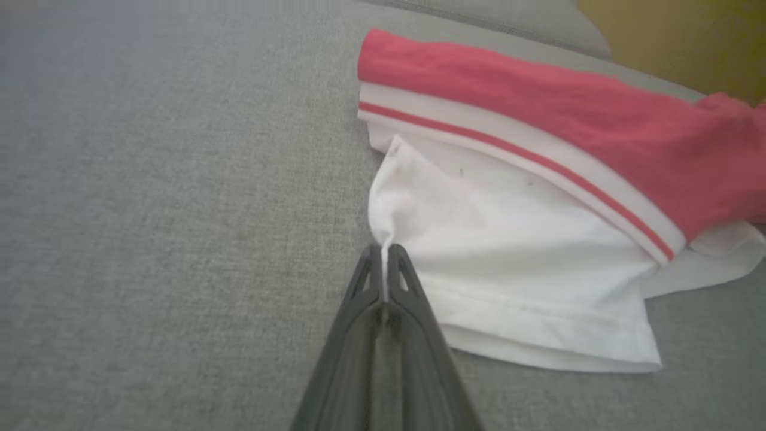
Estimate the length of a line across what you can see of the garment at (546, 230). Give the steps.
Actual size ≈ 12.5 cm
Edge pixels: (520, 363), (578, 72)
Size in pixels = √((578 - 520)² + (363 - 72)²) = 297 px
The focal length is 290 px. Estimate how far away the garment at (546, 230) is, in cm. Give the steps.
Depth = focal length · actual size / size in pixels = 290 · 12.5 / 297 = 12.2 cm
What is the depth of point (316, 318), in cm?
9.9
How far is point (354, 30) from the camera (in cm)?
21.9
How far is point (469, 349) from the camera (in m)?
0.106
